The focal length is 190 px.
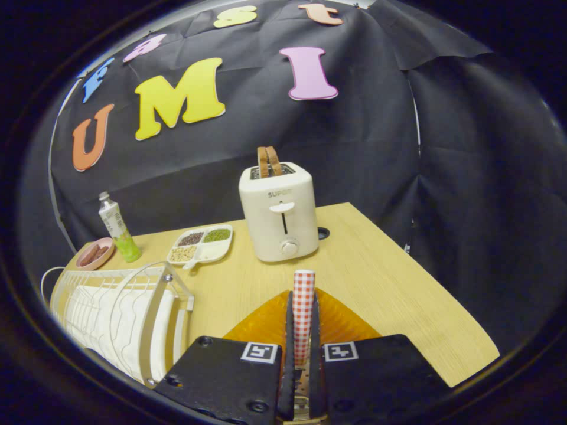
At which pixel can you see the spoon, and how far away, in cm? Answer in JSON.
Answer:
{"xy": [303, 286], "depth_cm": 11.4}

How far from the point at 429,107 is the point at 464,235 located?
0.549m

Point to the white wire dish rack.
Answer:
(120, 313)

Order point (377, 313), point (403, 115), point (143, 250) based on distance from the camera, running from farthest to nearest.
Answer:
point (403, 115) > point (143, 250) > point (377, 313)

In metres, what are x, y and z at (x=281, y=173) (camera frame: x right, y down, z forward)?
(-0.005, -0.079, 0.335)

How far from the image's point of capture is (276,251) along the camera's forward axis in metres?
0.308

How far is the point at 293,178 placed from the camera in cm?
27.8

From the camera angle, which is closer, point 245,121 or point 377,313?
point 377,313

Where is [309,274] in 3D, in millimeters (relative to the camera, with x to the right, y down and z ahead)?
(16, 46, 117)

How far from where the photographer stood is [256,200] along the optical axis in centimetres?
27.1

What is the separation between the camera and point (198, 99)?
45.5 cm

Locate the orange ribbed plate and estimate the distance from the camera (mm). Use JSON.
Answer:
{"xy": [340, 321], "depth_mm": 88}

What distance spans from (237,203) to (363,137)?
1.588ft

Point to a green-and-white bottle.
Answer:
(119,229)

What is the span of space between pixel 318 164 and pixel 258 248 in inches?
15.16

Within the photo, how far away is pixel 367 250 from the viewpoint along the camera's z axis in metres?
0.332

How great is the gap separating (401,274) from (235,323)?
0.263 meters

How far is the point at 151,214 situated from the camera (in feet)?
1.881

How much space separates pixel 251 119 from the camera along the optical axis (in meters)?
0.502

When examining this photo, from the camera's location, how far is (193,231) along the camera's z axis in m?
0.493

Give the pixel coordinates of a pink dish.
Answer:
[95, 254]

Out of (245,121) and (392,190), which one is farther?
(392,190)

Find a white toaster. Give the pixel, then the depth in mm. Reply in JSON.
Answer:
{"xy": [279, 215], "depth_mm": 278}
